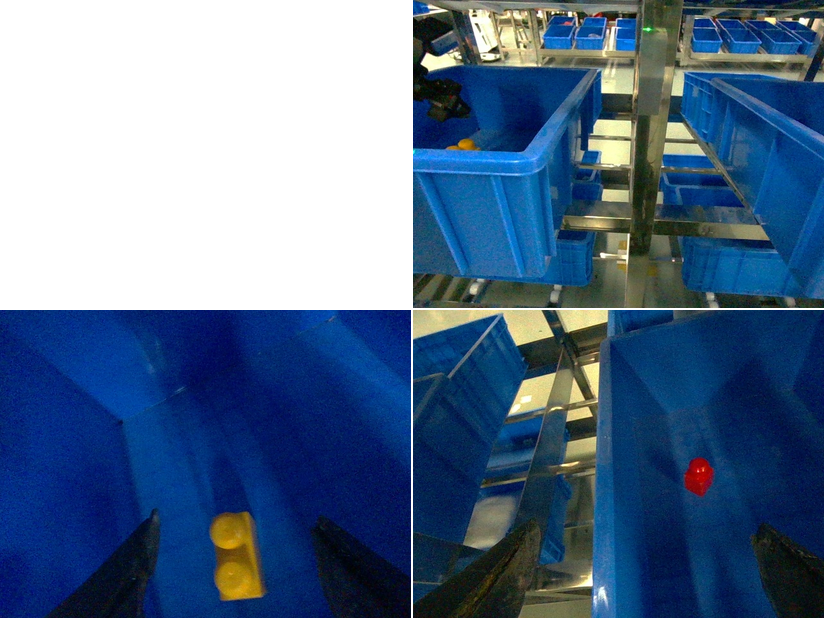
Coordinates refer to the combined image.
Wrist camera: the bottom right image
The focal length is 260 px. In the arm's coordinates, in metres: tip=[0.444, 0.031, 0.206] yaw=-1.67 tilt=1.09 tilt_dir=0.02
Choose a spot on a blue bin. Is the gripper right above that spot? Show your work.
Blue bin: at (606, 502)
Spot straight below the gripper: (680, 594)
Offset right in the picture ≈ -0.050 m
Offset up in the picture ≈ 0.059 m
Picture right, in the arm's axes = (cos(yaw), sin(yaw)) = (cos(-1.67), sin(-1.67)) = (-0.099, -0.995)
Picture up, in the arm's axes = (-sin(yaw), cos(yaw)) = (0.995, -0.099)
Move = offset right * picture right + offset up * picture up = -0.050 * (-0.099, -0.995) + 0.059 * (0.995, -0.099) = (0.064, 0.044) m
New position = tip + move = (0.444, 0.031) + (0.064, 0.044) = (0.508, 0.075) m
Distance to move = sqrt(0.064^2 + 0.044^2) = 0.078 m
Lined up (within 0.02 m)? 0.078 >= 0.02, so no
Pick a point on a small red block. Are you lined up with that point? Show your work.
Small red block: at (698, 475)
Spot straight below the gripper: (680, 594)
Offset right in the picture ≈ 0.040 m
Offset up in the picture ≈ 0.151 m
Picture right, in the arm's axes = (cos(yaw), sin(yaw)) = (cos(-1.67), sin(-1.67)) = (-0.099, -0.995)
Picture up, in the arm's axes = (-sin(yaw), cos(yaw)) = (0.995, -0.099)
Move = offset right * picture right + offset up * picture up = 0.040 * (-0.099, -0.995) + 0.151 * (0.995, -0.099) = (0.146, -0.055) m
New position = tip + move = (0.444, 0.031) + (0.146, -0.055) = (0.590, -0.024) m
Distance to move = sqrt(0.146^2 + (-0.055)^2) = 0.156 m
Lined up (within 0.02 m)? 0.156 >= 0.02, so no
